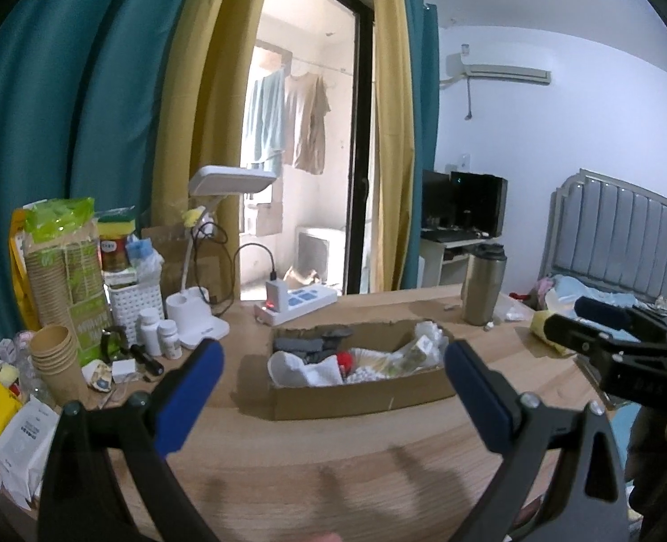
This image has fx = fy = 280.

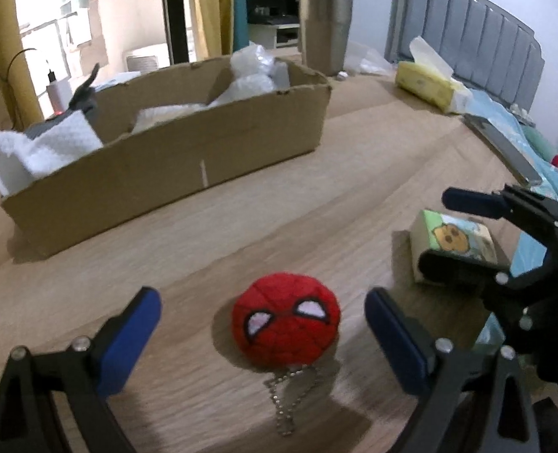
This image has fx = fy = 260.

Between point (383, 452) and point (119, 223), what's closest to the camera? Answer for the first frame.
point (383, 452)
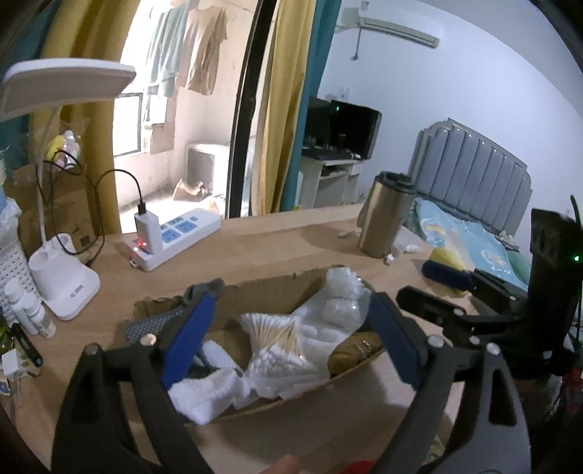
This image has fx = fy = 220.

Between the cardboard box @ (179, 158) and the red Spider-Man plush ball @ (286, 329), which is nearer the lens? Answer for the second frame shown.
red Spider-Man plush ball
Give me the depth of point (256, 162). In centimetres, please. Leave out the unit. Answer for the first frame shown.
166.3
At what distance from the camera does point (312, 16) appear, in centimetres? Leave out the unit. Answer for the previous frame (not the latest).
29.8
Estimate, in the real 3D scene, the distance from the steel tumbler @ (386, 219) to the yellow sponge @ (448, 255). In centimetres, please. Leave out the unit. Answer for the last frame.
17.5
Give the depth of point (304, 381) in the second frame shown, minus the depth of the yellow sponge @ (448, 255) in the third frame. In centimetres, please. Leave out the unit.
-28.0
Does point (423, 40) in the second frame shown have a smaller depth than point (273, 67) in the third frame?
Yes.
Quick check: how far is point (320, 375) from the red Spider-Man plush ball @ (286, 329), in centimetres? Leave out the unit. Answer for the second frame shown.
3.8
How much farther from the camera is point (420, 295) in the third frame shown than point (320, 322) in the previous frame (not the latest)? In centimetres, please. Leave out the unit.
2.5
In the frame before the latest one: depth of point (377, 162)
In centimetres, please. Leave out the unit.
22.4
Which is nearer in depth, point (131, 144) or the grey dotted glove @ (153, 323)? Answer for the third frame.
grey dotted glove @ (153, 323)
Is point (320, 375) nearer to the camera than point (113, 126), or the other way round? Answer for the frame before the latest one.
point (320, 375)
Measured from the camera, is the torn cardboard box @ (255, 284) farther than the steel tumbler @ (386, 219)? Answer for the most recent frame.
No.
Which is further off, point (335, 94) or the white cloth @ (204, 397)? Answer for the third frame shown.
point (335, 94)
